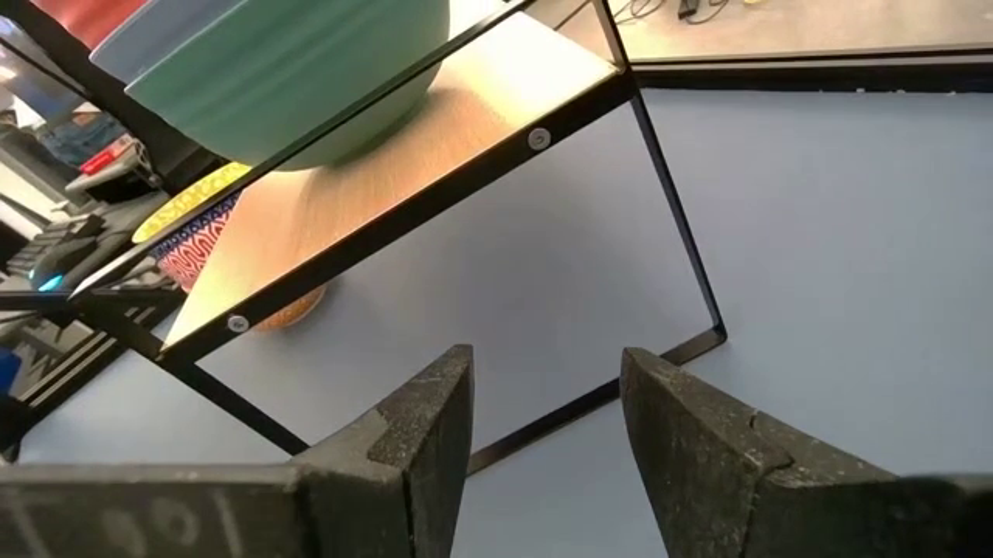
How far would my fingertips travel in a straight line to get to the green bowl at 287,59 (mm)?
approx 148mm

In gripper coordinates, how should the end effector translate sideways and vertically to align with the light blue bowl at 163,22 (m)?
Go 0.125m to the left and 0.079m up.

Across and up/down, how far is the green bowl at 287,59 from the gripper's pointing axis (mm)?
It's 89mm to the left and 68mm up in the gripper's frame.

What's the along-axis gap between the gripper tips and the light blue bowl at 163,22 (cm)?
Roughly 8.7cm ahead of the tips.

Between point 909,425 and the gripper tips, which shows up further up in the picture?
In the picture, the gripper tips appear further up.

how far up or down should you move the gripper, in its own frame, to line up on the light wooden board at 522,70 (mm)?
You'd move 66mm up.

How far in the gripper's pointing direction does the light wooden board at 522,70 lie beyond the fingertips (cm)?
Approx. 14.1cm.

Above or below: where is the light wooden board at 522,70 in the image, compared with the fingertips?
In the image, the light wooden board at 522,70 is above the fingertips.

